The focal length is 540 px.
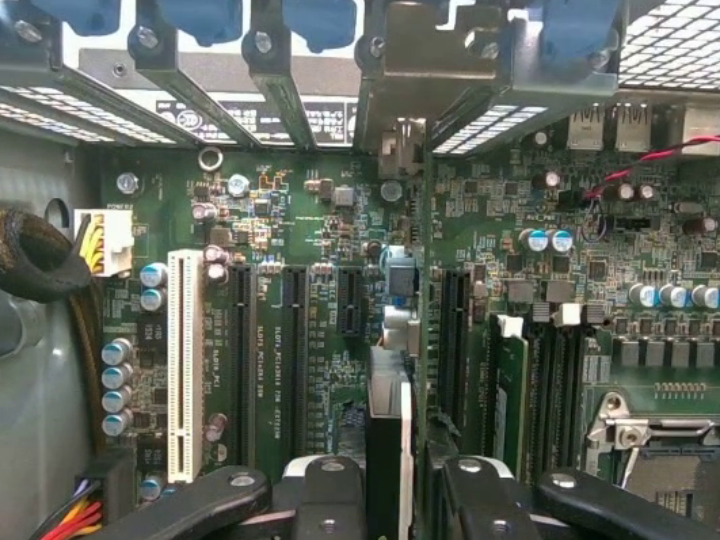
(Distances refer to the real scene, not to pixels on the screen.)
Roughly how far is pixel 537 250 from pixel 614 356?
0.184 feet

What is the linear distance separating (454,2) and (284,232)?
0.127 m

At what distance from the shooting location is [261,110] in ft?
0.662

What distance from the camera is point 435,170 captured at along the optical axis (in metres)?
0.205

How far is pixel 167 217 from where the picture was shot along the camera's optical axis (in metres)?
0.204

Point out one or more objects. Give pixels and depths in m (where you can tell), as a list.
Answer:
- CPU socket (673, 449): 0.216 m
- gpu (391, 449)
- green motherboard (273, 210): 0.206 m

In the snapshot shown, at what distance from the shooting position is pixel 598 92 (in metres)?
0.098

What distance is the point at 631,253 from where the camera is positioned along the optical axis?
0.210 meters

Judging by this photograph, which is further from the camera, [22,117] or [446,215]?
[446,215]

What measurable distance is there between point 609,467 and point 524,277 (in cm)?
8.6

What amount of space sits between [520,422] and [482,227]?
0.074m

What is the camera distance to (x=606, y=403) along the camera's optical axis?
0.705 feet

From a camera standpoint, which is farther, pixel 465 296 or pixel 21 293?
pixel 465 296

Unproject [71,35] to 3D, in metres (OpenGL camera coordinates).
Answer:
(-0.051, 0.042, -0.094)

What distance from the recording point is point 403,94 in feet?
0.358

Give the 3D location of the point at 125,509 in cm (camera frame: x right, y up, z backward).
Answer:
(-8.7, -8.8, -19.8)

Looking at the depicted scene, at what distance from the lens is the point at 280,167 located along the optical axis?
0.204 meters

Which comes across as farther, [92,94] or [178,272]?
[178,272]
